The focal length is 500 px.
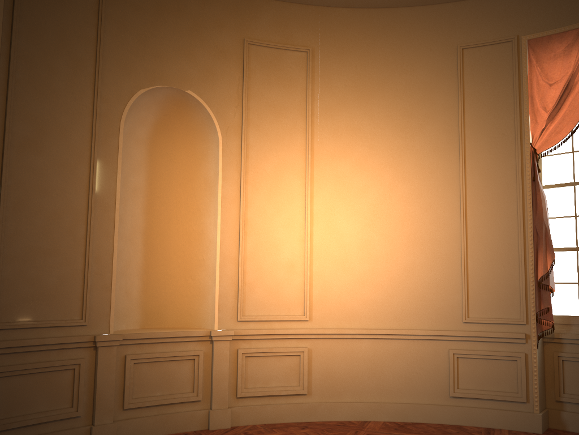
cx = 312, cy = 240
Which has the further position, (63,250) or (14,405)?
(63,250)

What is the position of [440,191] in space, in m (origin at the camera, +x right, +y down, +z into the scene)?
(1.29, -0.50, 5.07)

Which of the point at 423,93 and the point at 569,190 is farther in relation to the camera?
the point at 423,93

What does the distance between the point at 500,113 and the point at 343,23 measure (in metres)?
1.89

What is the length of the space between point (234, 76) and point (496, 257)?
10.2 ft

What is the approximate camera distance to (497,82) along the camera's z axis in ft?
16.4

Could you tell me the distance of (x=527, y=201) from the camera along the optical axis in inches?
188

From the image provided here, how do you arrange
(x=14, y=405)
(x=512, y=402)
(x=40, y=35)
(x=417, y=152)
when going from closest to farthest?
1. (x=14, y=405)
2. (x=40, y=35)
3. (x=512, y=402)
4. (x=417, y=152)

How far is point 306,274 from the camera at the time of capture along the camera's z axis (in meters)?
5.00

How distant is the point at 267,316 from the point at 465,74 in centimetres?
315

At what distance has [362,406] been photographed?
4.91 m

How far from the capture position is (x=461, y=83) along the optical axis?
510 centimetres

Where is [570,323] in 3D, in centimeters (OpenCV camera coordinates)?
(241, 77, 468)

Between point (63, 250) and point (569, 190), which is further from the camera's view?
point (569, 190)

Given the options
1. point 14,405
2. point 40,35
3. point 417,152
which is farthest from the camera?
point 417,152

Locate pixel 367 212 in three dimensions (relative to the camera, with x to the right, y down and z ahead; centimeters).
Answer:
(56, -29, 514)

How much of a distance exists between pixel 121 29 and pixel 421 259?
11.5 feet

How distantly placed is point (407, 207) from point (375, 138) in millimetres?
792

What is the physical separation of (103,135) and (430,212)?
123 inches

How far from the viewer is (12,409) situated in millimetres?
3629

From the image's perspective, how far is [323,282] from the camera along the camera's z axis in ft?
16.5

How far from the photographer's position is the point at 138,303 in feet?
15.7

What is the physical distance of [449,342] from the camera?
4904 millimetres
